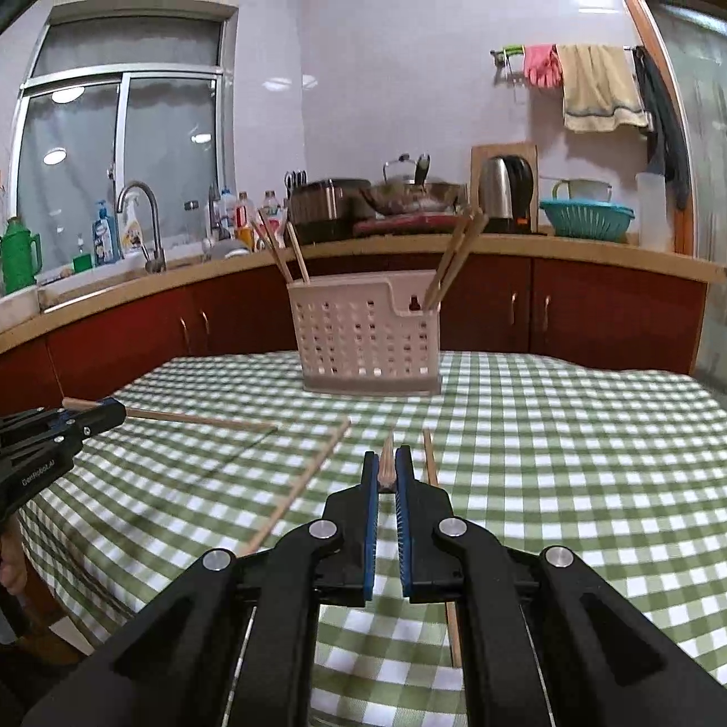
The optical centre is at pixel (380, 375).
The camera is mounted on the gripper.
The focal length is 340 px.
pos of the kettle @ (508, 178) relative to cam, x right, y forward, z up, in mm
[320, 740, 516]
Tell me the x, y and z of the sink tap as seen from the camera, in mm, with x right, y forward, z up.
[-833, 988, 400]
